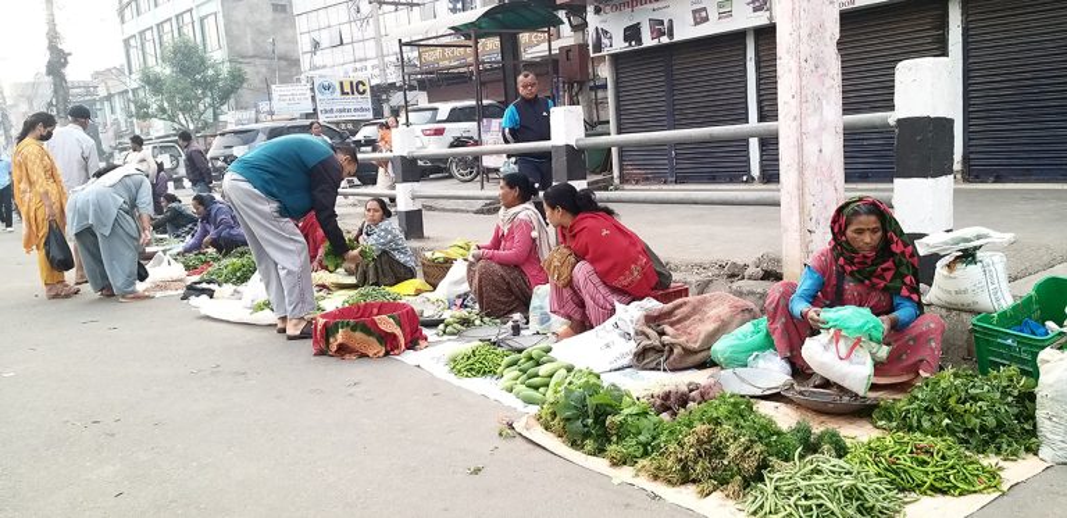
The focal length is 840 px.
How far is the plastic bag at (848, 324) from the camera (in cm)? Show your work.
Edge pixels: (819, 313), (884, 328)
True size ≈ 28.3 cm
Size in the image = sqrt((884 - 819)^2 + (328 - 313)^2) = 67 px
Distance = focal length * true size / size in the image = 840 * 28.3 / 67 = 354.8 cm
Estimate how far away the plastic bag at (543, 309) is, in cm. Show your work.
Edge pixels: (547, 283), (547, 333)
True size ≈ 34.1 cm
Size in the image = 333 - 283 = 50 px
Distance = focal length * true size / size in the image = 840 * 34.1 / 50 = 572.9 cm
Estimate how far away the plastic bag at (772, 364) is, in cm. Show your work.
Edge pixels: (748, 360), (792, 370)
True size ≈ 22.7 cm
Size in the image = sqrt((792 - 748)^2 + (370 - 360)^2) = 45 px
Distance = focal length * true size / size in the image = 840 * 22.7 / 45 = 423.7 cm
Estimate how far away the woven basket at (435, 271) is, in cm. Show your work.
Edge pixels: (420, 260), (455, 260)
True size ≈ 30.3 cm
Size in the image = 455 - 420 = 35 px
Distance = focal length * true size / size in the image = 840 * 30.3 / 35 = 727.2 cm
